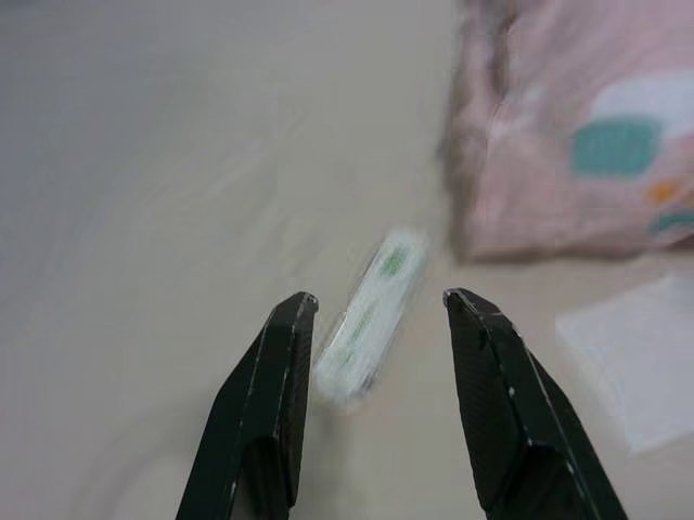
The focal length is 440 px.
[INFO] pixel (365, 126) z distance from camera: 18 in
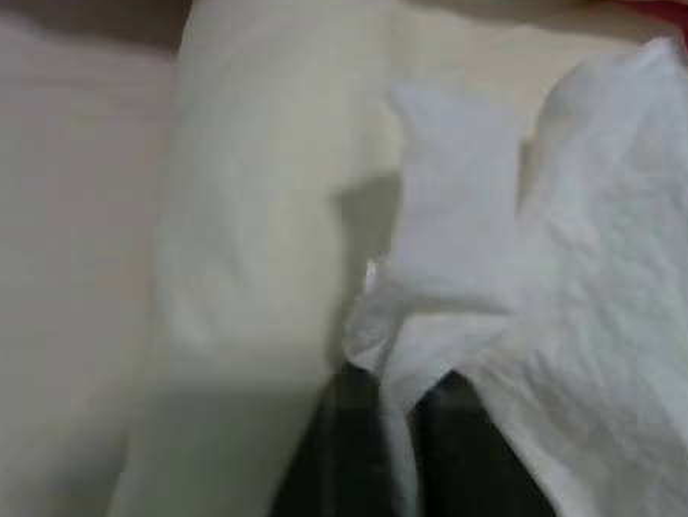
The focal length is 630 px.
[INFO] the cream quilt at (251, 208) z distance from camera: 5 in
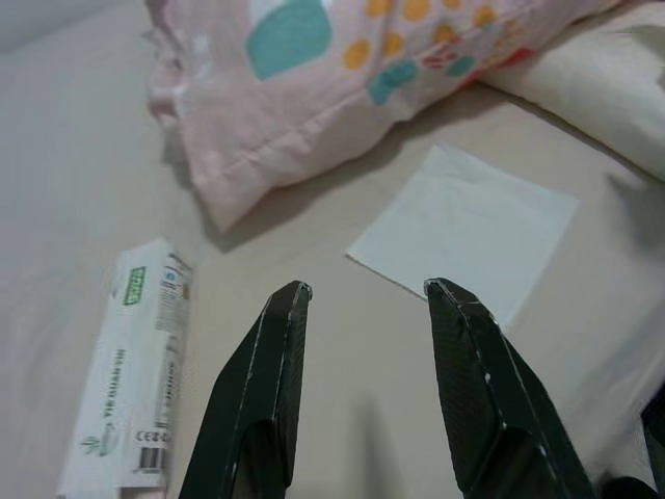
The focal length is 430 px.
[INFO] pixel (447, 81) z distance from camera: 11 in
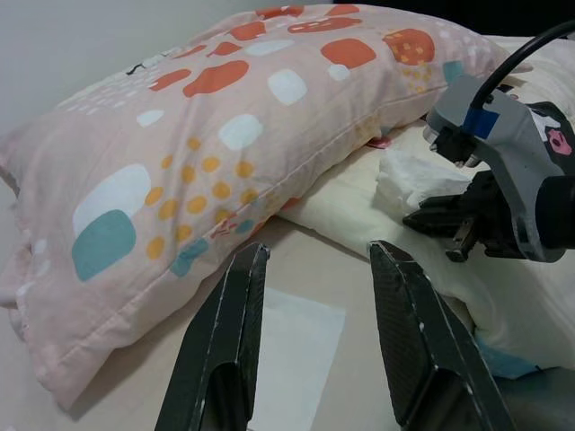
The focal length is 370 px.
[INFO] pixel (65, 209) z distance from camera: 12 in
